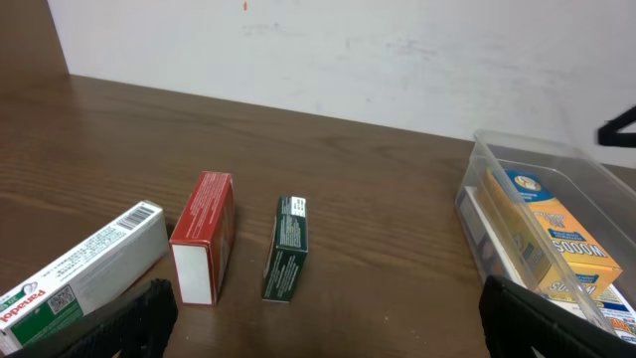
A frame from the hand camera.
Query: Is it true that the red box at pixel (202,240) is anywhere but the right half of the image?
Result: Yes
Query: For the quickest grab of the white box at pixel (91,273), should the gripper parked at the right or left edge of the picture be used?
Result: Left
